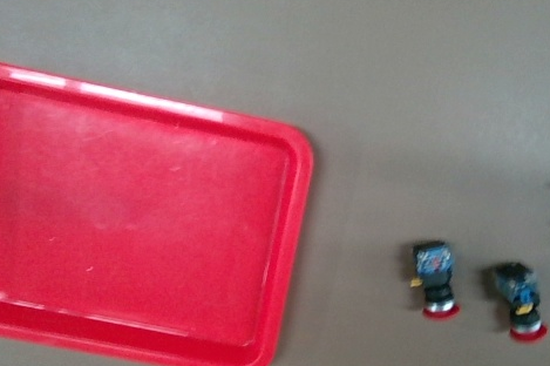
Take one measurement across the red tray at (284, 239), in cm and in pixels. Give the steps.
Real span ≈ 26.3 cm
Edges: (82, 350), (135, 92)
Apparent span = √((135 − 82)² + (350 − 92)²) = 263 px
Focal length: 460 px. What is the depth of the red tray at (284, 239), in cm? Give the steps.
Depth = focal length × real span ÷ apparent span = 460 × 26.3 ÷ 263 = 46.0 cm
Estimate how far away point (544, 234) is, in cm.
47.9
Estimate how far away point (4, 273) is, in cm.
46.7
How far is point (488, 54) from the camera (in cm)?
43.3
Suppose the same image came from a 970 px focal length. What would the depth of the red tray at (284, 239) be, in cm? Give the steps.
Depth = focal length × real span ÷ apparent span = 970 × 26.3 ÷ 263 = 97.0 cm
